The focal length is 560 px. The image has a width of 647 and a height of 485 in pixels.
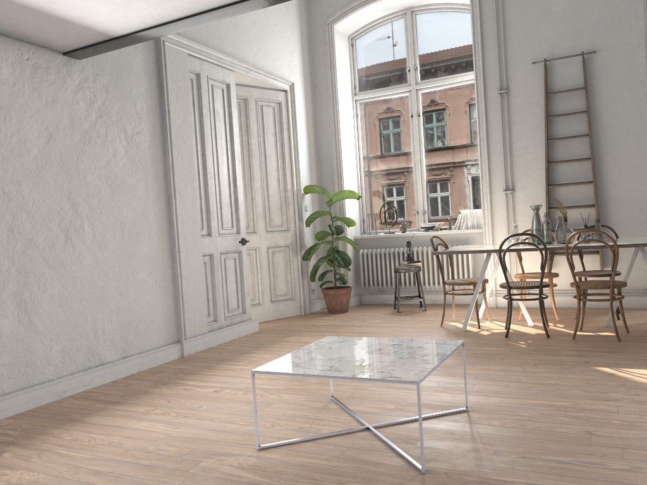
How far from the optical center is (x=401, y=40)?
754 cm

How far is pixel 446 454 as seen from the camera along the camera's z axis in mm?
2549

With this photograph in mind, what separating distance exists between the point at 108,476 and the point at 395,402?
162 centimetres

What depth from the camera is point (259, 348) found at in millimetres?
5192

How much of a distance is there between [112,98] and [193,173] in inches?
41.9

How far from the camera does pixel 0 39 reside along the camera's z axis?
12.0 ft

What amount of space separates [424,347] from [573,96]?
176 inches

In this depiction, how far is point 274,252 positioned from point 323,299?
1.12 meters

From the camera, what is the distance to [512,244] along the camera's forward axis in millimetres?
4857

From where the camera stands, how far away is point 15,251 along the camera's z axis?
145 inches

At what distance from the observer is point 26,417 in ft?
11.6

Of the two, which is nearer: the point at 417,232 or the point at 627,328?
the point at 627,328

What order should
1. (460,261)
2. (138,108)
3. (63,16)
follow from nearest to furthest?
(63,16) < (138,108) < (460,261)

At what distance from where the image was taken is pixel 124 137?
15.0 ft

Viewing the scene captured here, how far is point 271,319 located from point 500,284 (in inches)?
112

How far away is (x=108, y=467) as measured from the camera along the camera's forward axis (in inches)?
104

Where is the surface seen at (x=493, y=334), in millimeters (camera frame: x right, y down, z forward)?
(1556, 796, 5120)

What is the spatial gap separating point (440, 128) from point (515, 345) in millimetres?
3622

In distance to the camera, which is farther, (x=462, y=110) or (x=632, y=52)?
(x=462, y=110)

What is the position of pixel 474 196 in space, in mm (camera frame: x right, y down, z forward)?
(1944, -653, 7227)

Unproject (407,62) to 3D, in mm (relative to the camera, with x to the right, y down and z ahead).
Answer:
(1121, -2481, 7505)

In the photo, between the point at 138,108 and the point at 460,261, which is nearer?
the point at 138,108

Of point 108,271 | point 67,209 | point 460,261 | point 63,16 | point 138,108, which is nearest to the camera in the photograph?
point 63,16
